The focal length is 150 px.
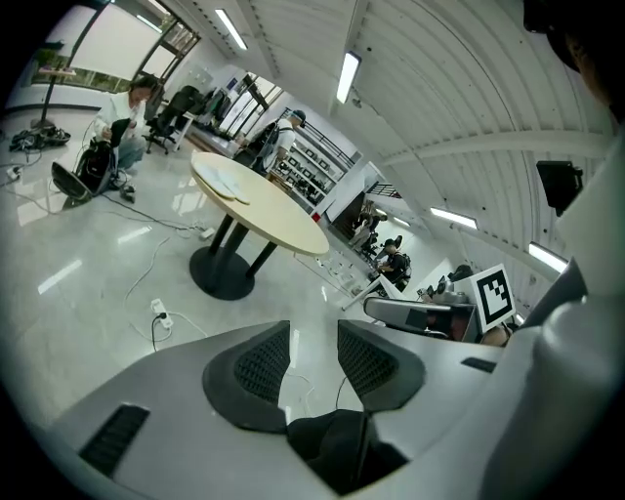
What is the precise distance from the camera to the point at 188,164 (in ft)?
6.215

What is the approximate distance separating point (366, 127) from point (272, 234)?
388.6 cm

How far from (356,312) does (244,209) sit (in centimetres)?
232.3

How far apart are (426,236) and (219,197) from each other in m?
6.372

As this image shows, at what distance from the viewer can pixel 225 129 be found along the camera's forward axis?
5078 mm

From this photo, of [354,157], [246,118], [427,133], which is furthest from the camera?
[354,157]

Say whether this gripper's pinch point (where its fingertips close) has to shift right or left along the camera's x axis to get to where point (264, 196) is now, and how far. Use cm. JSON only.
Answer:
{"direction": "left", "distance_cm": 29.7}

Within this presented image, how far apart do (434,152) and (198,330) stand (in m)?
3.334

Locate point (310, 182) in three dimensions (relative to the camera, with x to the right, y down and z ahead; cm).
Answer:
(-10.7, -166.6, 349.6)

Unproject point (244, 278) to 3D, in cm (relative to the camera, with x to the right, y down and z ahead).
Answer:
(-61.1, 26.2, 121.7)

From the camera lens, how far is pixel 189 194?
144.2 centimetres

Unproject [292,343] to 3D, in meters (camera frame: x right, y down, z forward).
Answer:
(-0.176, 0.758, 1.067)

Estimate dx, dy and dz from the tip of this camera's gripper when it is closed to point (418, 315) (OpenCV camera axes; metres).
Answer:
(0.116, 0.027, 0.037)

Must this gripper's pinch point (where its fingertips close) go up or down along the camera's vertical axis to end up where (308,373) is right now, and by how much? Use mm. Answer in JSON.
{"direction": "down", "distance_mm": 888}

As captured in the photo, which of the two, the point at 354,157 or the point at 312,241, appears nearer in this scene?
the point at 312,241

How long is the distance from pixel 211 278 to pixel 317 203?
3.382 m

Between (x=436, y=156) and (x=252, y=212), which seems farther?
(x=436, y=156)

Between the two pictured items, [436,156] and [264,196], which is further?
[436,156]

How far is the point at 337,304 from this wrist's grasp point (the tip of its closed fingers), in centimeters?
210.8

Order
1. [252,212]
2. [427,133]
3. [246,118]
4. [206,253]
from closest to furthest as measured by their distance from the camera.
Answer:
[252,212], [206,253], [427,133], [246,118]

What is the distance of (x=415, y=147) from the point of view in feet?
7.024

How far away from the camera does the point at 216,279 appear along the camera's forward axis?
2.807ft

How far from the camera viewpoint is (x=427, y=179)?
2.683 meters

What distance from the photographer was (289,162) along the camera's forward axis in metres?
3.280

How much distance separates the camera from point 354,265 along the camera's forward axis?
456.4 cm

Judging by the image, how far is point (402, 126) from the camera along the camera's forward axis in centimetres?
192.0

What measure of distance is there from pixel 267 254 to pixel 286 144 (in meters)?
1.446
